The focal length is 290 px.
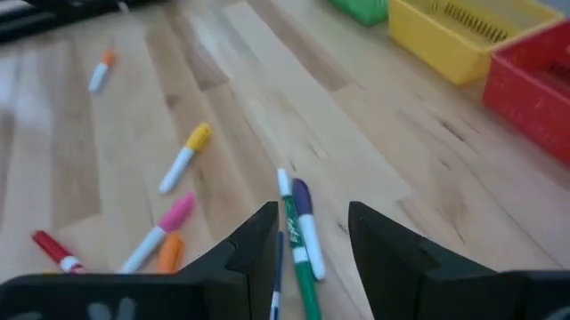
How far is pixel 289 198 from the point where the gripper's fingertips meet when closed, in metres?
0.146

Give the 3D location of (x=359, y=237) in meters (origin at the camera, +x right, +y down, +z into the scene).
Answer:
(0.024, 0.024, 0.092)

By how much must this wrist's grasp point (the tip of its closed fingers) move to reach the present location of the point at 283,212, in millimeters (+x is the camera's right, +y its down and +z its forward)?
(-12, 26, 147)

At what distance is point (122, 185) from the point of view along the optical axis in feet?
0.940

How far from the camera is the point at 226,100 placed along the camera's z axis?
0.346m

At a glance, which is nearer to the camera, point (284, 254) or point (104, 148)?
point (284, 254)

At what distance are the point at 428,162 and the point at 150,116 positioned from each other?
12.15 inches

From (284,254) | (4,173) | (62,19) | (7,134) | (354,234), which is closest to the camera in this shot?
(354,234)

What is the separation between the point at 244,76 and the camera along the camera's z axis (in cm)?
36.9

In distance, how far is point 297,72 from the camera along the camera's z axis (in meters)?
0.366

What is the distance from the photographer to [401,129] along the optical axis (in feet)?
0.982

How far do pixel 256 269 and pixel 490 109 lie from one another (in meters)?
0.338

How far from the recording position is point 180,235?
25.1 cm

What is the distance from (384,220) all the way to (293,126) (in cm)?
23.5

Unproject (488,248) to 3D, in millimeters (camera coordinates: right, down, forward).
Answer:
(159, 68, 224)

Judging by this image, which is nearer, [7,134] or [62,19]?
[7,134]

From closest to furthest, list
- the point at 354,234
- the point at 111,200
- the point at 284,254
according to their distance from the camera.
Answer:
1. the point at 354,234
2. the point at 284,254
3. the point at 111,200

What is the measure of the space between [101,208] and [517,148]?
40.2cm

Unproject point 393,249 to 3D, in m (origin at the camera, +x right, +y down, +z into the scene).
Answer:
(0.026, 0.021, 0.069)

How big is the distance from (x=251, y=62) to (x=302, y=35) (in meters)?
0.089

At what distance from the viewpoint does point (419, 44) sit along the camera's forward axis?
347 mm

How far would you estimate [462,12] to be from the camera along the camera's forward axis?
0.381 meters

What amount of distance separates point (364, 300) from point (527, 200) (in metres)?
0.167

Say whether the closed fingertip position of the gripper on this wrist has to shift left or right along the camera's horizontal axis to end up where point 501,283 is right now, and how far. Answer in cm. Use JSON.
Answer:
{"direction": "right", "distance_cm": 1.9}

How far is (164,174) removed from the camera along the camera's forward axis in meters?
0.291

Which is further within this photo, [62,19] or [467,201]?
[62,19]

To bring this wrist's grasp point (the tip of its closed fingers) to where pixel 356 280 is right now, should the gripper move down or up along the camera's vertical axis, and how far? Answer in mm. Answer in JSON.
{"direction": "down", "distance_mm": 72}
